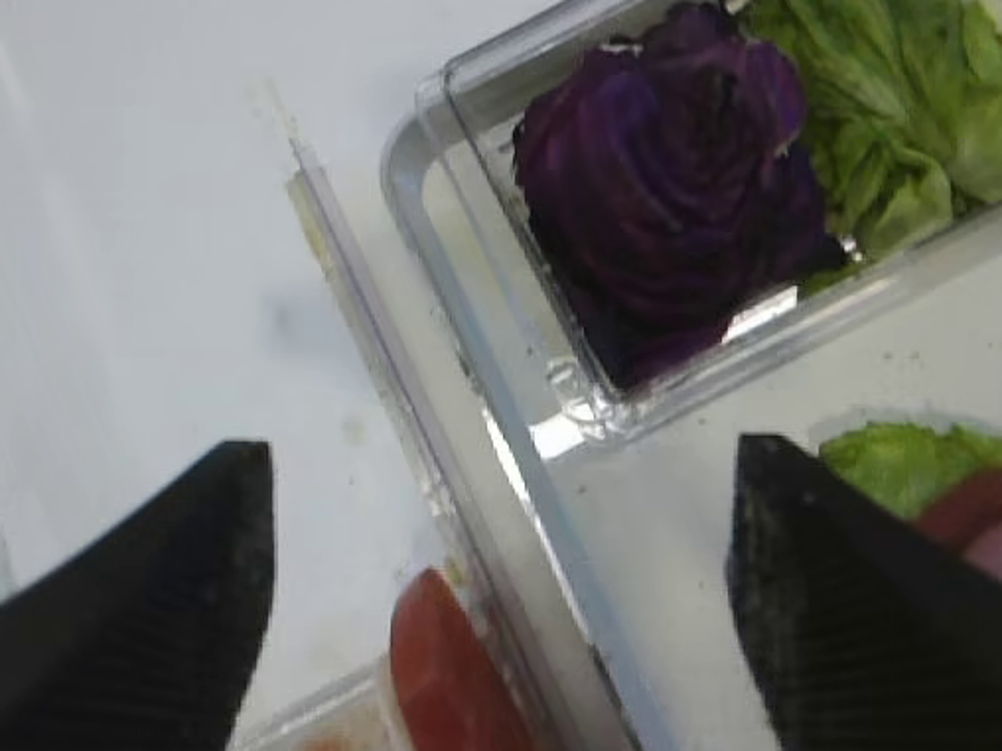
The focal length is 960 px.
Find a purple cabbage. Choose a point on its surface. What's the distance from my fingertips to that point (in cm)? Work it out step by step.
Where the fingertips would meet: pixel (503, 504), depth: about 12.1 cm
Purple cabbage: pixel (665, 178), depth: about 32.7 cm
Forward = object depth - fingertip depth = 32.7 - 12.1 = 20.6 cm
Right of the fingertips: about 5.7 cm
Down from the fingertips: about -6.3 cm
Total distance = sqrt(forward^2 + right^2 + down^2) = sqrt(20.6^2 + 5.7^2 + (-6.3)^2) = 22.3 cm
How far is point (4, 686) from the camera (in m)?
0.067
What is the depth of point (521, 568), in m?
0.334
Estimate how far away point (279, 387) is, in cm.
37.2
